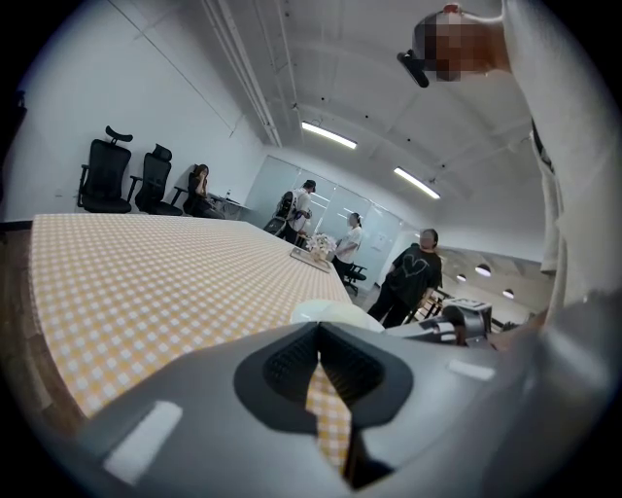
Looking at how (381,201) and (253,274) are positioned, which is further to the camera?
(381,201)

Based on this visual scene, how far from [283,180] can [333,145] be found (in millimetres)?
1652

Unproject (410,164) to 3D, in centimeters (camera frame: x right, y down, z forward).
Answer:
(239.9, -210.4, 298.6)

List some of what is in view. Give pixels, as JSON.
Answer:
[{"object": "plate", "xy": [326, 310]}, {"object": "tray", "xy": [311, 256]}]

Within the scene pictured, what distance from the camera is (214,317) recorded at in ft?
0.65

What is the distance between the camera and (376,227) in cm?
371.7

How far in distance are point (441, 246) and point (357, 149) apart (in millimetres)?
3490

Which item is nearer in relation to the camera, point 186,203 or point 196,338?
point 196,338

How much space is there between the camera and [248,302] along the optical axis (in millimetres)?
279

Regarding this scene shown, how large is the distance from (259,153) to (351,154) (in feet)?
7.96

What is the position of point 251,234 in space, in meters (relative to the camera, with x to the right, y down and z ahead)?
(-0.362, -0.081, 0.801)

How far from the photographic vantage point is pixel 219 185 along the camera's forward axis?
257.1 cm

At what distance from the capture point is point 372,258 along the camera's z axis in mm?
3809

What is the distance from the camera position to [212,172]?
226.6cm

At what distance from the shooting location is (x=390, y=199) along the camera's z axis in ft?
11.91

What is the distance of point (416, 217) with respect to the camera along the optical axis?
368.6 centimetres

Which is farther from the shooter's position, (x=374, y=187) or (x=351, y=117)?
(x=374, y=187)

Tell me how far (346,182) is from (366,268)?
2.33m
